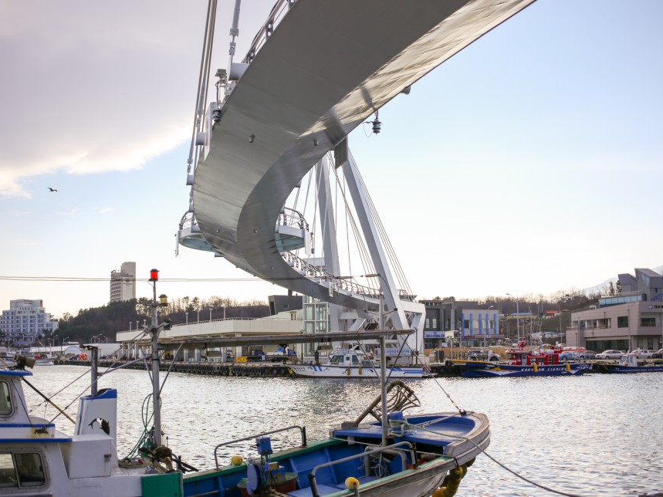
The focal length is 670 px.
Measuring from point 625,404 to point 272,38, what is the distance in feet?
118

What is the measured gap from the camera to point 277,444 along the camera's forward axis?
82.2 ft

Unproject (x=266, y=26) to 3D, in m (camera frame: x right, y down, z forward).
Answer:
(-1.58, -5.39, 16.24)

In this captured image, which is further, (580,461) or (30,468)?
(580,461)

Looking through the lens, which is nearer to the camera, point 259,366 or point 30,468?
point 30,468

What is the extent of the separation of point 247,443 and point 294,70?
646 inches

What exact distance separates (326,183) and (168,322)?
130 feet

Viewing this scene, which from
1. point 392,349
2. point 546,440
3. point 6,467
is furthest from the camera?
point 392,349

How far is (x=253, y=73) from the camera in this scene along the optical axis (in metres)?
17.7

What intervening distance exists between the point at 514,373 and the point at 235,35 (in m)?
59.0

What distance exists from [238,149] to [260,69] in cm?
643

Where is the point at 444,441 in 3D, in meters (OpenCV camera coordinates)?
(2.46, 4.21, 14.65)

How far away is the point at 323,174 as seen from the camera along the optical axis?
52.2 metres

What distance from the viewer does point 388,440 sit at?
14.9 meters

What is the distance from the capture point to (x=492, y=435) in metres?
29.6

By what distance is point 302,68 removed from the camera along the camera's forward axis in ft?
55.8

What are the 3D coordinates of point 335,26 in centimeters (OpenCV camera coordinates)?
(8, -488, 1470)

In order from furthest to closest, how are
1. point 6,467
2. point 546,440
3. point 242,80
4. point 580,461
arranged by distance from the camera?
point 546,440, point 580,461, point 242,80, point 6,467

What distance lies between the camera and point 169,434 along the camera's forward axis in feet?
98.2

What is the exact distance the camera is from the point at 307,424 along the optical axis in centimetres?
3135

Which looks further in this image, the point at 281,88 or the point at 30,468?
the point at 281,88

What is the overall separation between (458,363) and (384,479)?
60.1m

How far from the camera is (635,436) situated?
95.4 ft
